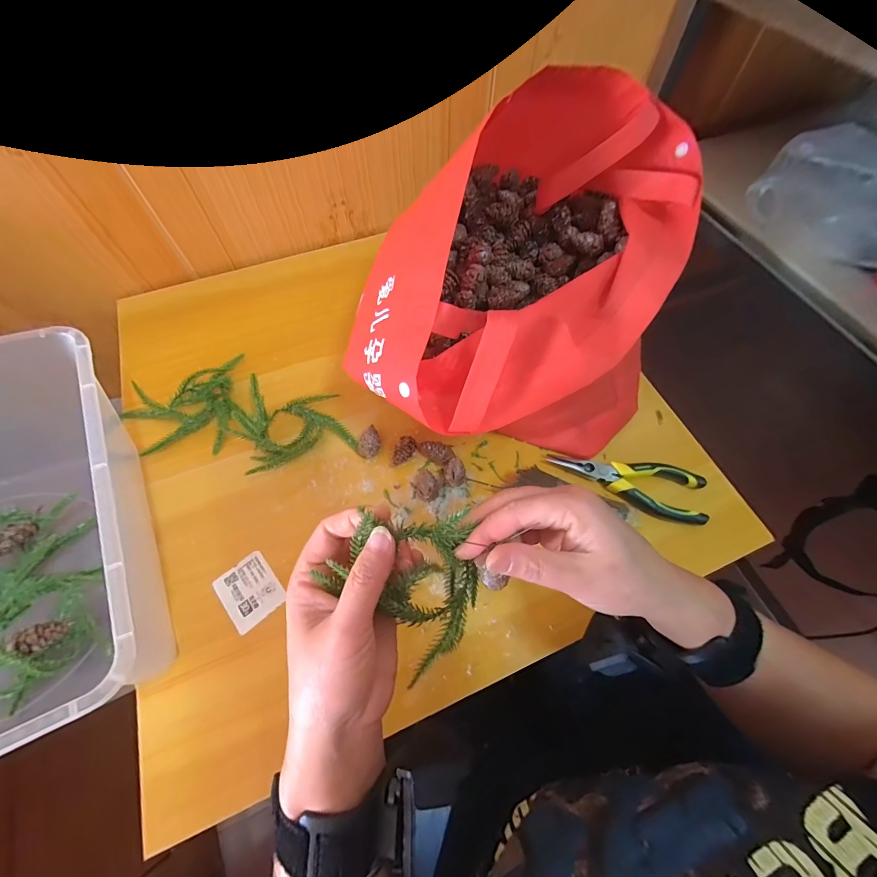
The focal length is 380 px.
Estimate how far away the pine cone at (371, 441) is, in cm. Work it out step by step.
Edges: (371, 424), (371, 459)
Real size across the view ≈ 3.7 cm
Size in the image = 459 - 424 = 35 px
Depth = focal length · real size / size in the image = 380 · 3.7 / 35 = 40.2 cm
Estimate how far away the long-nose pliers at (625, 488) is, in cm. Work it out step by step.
Edges: (546, 457), (708, 520)
Real size across the view ≈ 18.3 cm
Size in the image = √((708 - 546)² + (520 - 457)²) = 174 px
Depth = focal length · real size / size in the image = 380 · 18.3 / 174 = 40.0 cm
